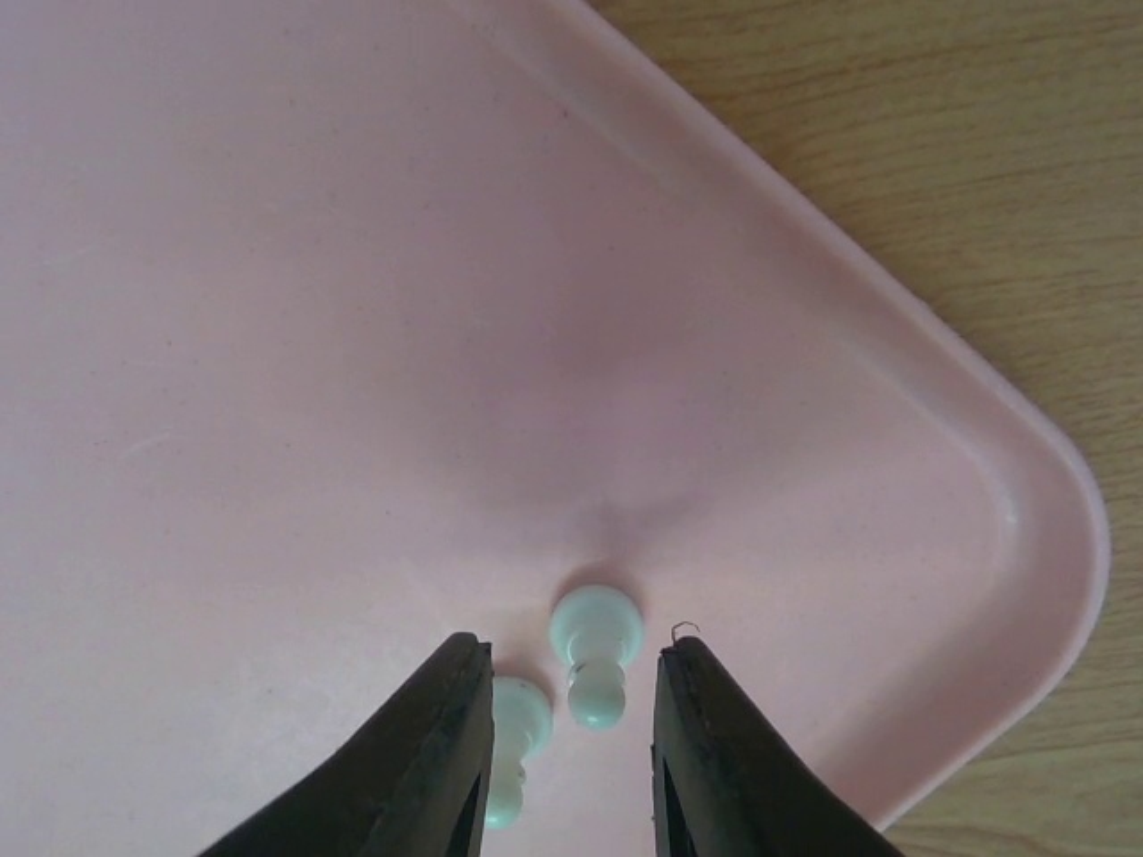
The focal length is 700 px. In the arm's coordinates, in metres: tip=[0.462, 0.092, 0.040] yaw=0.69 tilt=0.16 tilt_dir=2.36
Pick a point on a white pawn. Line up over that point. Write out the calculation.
White pawn: at (597, 624)
Where the gripper would land: (583, 592)
Error right in the picture ≈ 0.003 m
Error up in the picture ≈ -0.005 m
Picture right, in the arm's axes = (cos(yaw), sin(yaw)) = (cos(0.69), sin(0.69)) = (0.771, 0.637)
Picture up, in the arm's axes = (-sin(yaw), cos(yaw)) = (-0.637, 0.771)
Move = error right * picture right + error up * picture up = 0.003 * (0.771, 0.637) + (-0.005) * (-0.637, 0.771) = (0.005, -0.002) m
Goal = tip + move = (0.462, 0.092) + (0.005, -0.002) = (0.467, 0.090) m
Length of the move = sqrt(0.005^2 + (-0.002)^2) = 0.005 m
Already lined up (within 0.02 m)? 0.005 < 0.02, so yes
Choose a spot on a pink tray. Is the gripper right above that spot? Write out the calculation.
Pink tray: at (415, 322)
Where the gripper would land: (583, 592)
Error right in the picture ≈ -0.026 m
Error up in the picture ≈ 0.044 m
Picture right, in the arm's axes = (cos(yaw), sin(yaw)) = (cos(0.69), sin(0.69)) = (0.771, 0.637)
Picture up, in the arm's axes = (-sin(yaw), cos(yaw)) = (-0.637, 0.771)
Move = error right * picture right + error up * picture up = -0.026 * (0.771, 0.637) + 0.044 * (-0.637, 0.771) = (-0.048, 0.017) m
Goal = tip + move = (0.462, 0.092) + (-0.048, 0.017) = (0.414, 0.109) m
Length of the move = sqrt((-0.048)^2 + 0.017^2) = 0.051 m
Lined up (within 0.02 m)? 0.051 >= 0.02, so no
